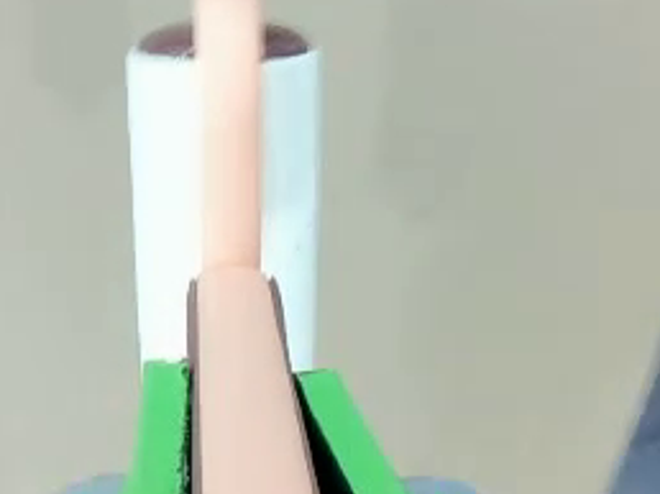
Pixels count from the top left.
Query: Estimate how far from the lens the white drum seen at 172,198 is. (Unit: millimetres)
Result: Close to 199 mm.
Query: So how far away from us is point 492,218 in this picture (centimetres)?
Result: About 42.0 cm.
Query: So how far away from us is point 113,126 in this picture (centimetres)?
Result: I'd say 40.5 cm.
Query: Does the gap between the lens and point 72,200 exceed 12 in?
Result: Yep
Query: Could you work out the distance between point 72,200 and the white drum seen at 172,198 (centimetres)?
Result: Somewhere around 22.4 cm.
